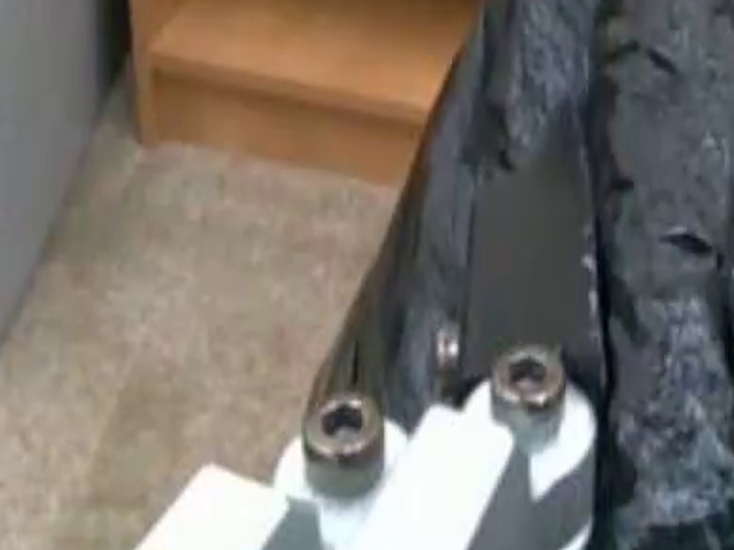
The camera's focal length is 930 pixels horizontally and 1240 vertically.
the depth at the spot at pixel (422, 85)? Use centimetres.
74

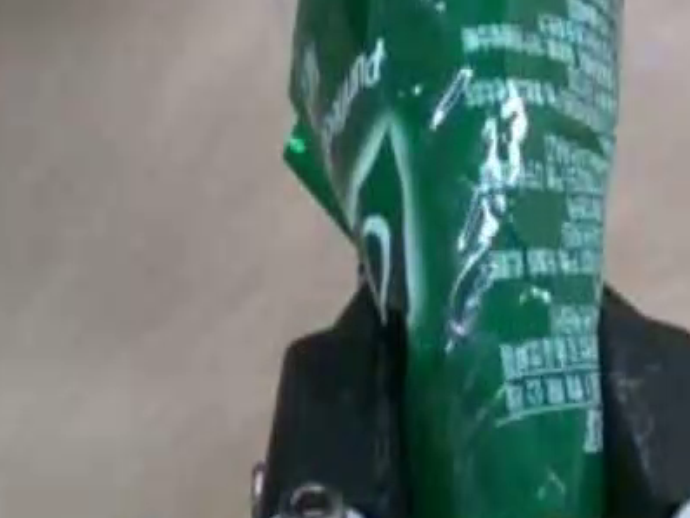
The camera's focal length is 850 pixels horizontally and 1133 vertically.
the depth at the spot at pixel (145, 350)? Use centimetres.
38

